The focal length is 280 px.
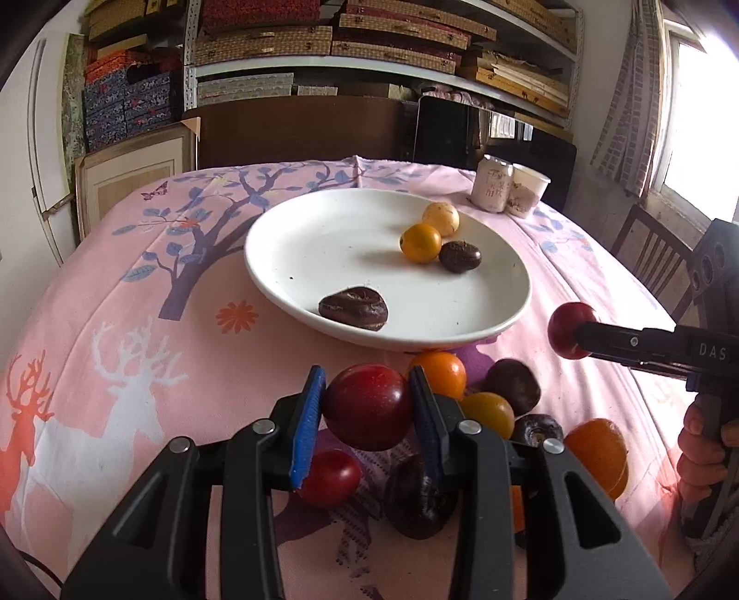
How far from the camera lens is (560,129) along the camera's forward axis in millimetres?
1045

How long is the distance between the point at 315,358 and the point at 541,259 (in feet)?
1.056

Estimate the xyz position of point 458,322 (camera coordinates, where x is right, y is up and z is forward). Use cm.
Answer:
(7.1, -1.4, 20.9)

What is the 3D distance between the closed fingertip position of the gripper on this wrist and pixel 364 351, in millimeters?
60

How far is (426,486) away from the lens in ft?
0.316

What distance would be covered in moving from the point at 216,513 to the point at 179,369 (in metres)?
0.099

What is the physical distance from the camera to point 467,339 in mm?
156

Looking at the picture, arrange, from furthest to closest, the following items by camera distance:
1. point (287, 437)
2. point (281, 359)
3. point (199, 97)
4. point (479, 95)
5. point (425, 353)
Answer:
point (479, 95) > point (199, 97) > point (281, 359) > point (425, 353) > point (287, 437)

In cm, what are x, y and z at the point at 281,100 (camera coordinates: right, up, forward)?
(-32.3, 77.9, 84.5)

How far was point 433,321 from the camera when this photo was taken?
210 millimetres

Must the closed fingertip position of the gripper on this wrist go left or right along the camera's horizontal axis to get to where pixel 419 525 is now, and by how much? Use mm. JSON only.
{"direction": "right", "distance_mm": 22}

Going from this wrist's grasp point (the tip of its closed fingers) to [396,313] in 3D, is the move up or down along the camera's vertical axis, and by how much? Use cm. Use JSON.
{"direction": "up", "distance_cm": 2.8}

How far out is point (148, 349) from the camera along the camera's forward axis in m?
0.163

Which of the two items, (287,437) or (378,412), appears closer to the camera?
(287,437)

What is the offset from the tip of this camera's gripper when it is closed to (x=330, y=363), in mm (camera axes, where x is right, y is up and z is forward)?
(-23, -4, 49)

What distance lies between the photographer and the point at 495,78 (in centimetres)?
85.6

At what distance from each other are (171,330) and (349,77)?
4.115ft

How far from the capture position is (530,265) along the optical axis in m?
0.314

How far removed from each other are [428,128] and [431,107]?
9.2 centimetres

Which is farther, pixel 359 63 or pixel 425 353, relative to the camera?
pixel 359 63

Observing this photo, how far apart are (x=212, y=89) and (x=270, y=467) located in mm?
1273

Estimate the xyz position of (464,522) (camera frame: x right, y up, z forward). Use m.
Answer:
(0.023, -0.050, 0.048)

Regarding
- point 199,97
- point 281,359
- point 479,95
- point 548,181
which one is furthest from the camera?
point 479,95

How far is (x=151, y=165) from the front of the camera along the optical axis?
0.775 m

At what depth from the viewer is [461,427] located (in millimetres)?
77

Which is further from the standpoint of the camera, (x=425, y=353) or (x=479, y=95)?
(x=479, y=95)

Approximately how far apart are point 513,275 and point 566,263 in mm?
174
